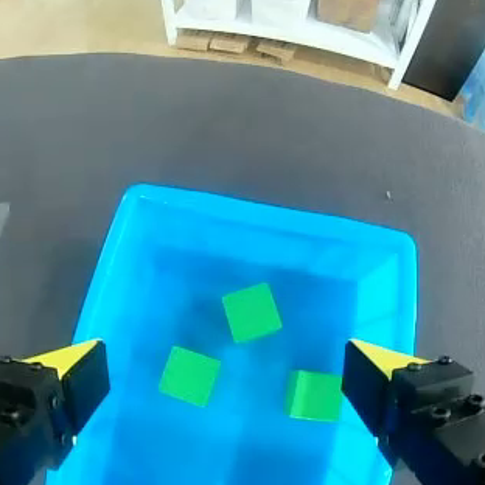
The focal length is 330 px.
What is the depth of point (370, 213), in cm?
25.4
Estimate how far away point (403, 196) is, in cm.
26.1
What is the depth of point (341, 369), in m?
0.200
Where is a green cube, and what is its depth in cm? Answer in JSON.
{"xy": [252, 314], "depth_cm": 18.6}
